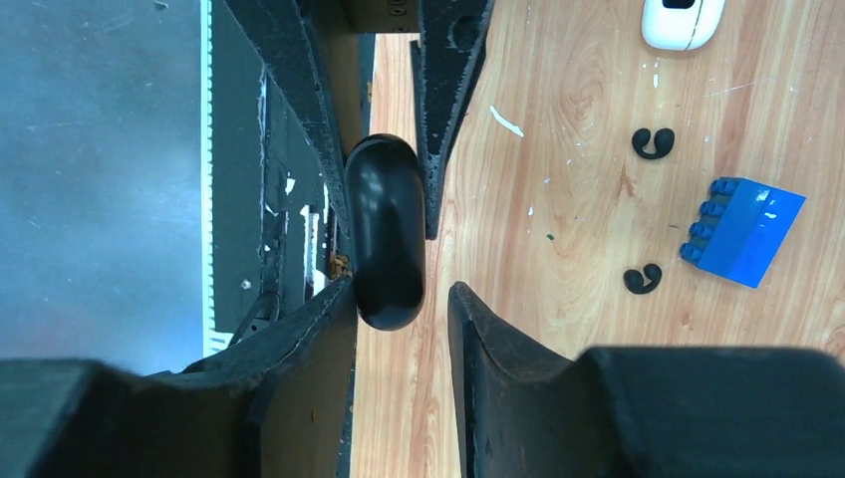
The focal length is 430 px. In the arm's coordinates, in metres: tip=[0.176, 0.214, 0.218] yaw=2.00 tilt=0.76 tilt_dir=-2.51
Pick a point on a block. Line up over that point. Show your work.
Block: at (749, 209)
Spot straight below the gripper: (401, 288)
Offset right in the image ≈ 0.188 m
Offset up in the image ≈ 0.016 m
Image right, in the arm's axes = (cos(yaw), sin(yaw)) = (cos(2.00), sin(2.00)) = (-0.416, 0.909)
Image up, in the arm's axes = (-sin(yaw), cos(yaw)) = (-0.909, -0.416)
Move = offset right × image right + offset up × image up = 0.188 × (-0.416, 0.909) + 0.016 × (-0.909, -0.416) = (-0.093, 0.164) m
Goal = tip + move = (0.176, 0.214) + (-0.093, 0.164) = (0.083, 0.378) m
Distance to move = √((-0.093)² + 0.164²) = 0.189 m
Lined up before moving (within 0.02 m)? 0.189 ≥ 0.02, so no
